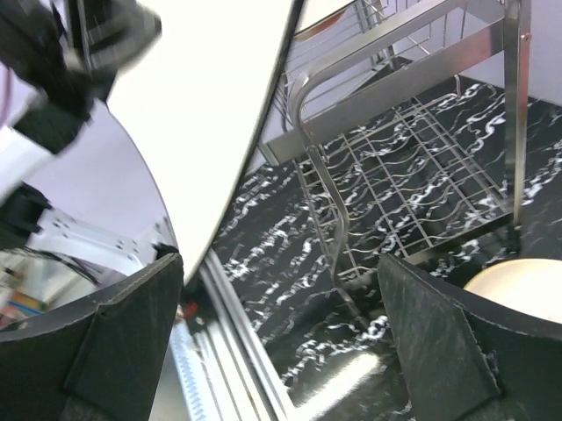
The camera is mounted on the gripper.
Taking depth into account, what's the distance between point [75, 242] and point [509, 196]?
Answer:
65.4 cm
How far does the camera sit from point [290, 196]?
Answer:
80.9 cm
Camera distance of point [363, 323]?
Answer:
56.1 cm
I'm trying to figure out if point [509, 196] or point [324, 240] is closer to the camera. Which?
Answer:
Point [509, 196]
